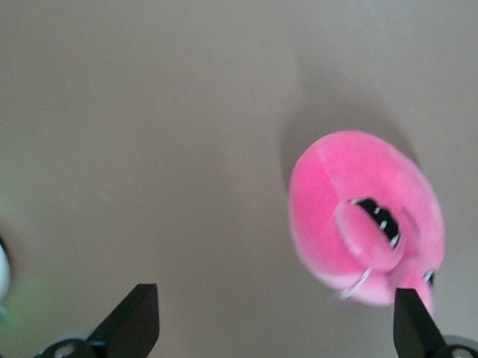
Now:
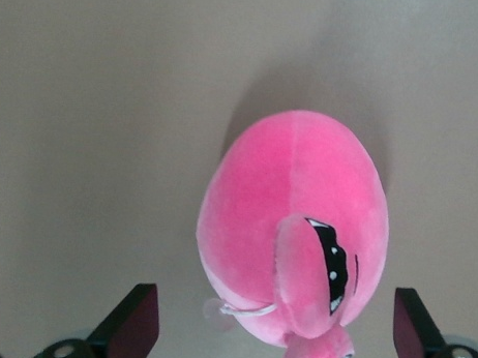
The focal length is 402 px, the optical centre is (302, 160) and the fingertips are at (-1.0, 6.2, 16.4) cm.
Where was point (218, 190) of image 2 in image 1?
[296, 220]
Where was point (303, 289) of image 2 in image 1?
[364, 239]
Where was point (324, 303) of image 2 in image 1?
[383, 243]
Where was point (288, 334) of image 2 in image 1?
[388, 283]
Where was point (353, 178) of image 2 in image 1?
[373, 160]
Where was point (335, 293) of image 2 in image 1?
[392, 234]
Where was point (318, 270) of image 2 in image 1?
[368, 224]
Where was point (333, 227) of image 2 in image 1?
[372, 197]
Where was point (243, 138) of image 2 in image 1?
[293, 179]
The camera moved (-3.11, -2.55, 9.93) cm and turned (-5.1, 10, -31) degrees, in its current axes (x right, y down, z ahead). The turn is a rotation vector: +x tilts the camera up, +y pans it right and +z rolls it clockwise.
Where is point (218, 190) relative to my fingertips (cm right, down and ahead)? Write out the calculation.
Match in image 1: (296, 220)
Lens distortion: small
With the camera's turn undone = (296, 220) rotated by (5.1, -10, 31) degrees = (207, 156)
Shift in y = 156 − 190 = -34 px
Pixels from centre = 156 − 160 = -4 px
Depth = (focal length × move down − pixels from centre × move ahead) ÷ shift = (402 × (-2.55) − (-4) × 9.93) ÷ (-34) = (-1025.1 − (-39.72)) ÷ (-34) = -985.38 ÷ (-34) = 29.0 cm
Right of the camera = (x − centre x) × depth ÷ focal length = (218 − 302) × 29.0 ÷ 402 = -6.1 cm
Down from the camera = (y − centre y) × depth ÷ focal length = (190 − 160) × 29.0 ÷ 402 = 2.2 cm
Offset = (right, down, depth) − fingertips = (-6.1, 2.2, 29.0) − (-1.0, 6.2, 16.4) = (-5.1, -4.0, 12.6) cm
Between the fingers? no
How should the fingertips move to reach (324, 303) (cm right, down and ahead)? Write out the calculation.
Match in image 1: (383, 243)
Lens distortion: small
With the camera's turn undone = (383, 243) rotated by (5.1, -10, 31) degrees = (271, 218)
Shift in y = 218 − 303 = -85 px
Pixels from centre = 218 − 160 = 58 px
Depth = (focal length × move down − pixels from centre × move ahead) ÷ shift = (402 × (-2.55) − 58 × 9.93) ÷ (-85) = (-1025.1 − 575.94) ÷ (-85) = -1601.04 ÷ (-85) = 18.8 cm
Right of the camera = (x − centre x) × depth ÷ focal length = (324 − 302) × 18.8 ÷ 402 = 1.0 cm
Down from the camera = (y − centre y) × depth ÷ focal length = (303 − 160) × 18.8 ÷ 402 = 6.7 cm
Offset = (right, down, depth) − fingertips = (1.0, 6.7, 18.8) − (-1.0, 6.2, 16.4) = (2.0, 0.5, 2.4) cm
Between the fingers? no
